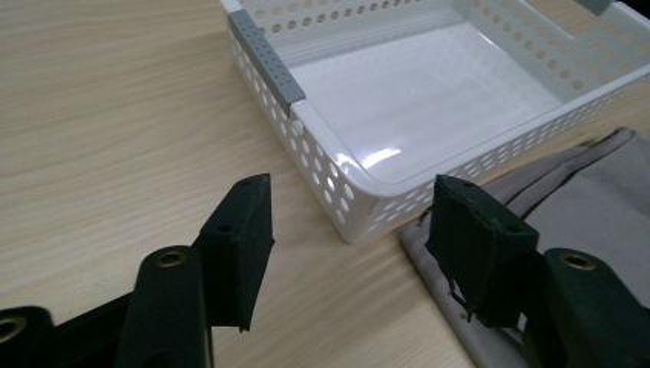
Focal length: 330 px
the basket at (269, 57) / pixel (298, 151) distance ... 6.1cm
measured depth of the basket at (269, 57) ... 17.8cm
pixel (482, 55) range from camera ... 34.6cm
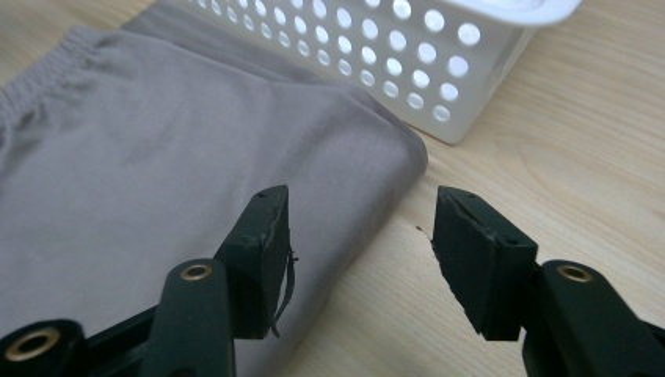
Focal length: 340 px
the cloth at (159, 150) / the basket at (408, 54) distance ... 13.3cm
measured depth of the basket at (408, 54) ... 15.5cm
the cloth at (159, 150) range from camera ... 17.7cm
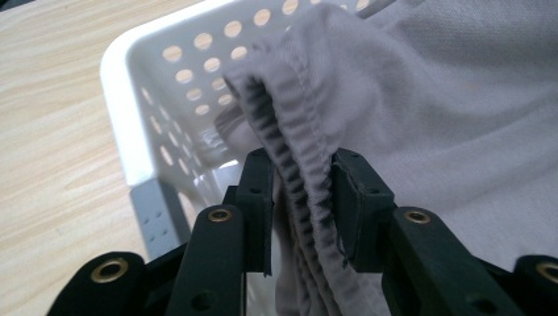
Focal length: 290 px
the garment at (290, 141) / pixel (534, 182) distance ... 11.9cm
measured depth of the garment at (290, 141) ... 8.5cm
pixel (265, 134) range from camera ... 8.9cm
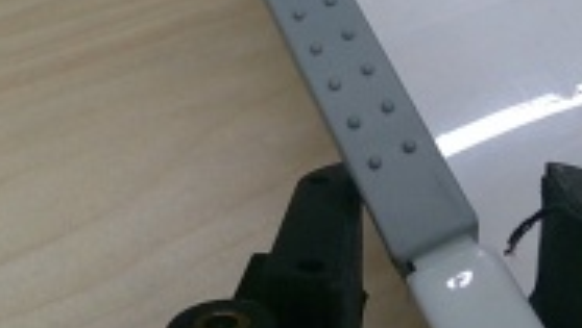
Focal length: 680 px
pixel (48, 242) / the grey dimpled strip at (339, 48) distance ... 10.3cm
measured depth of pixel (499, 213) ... 16.4cm
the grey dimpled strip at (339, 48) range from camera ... 10.1cm
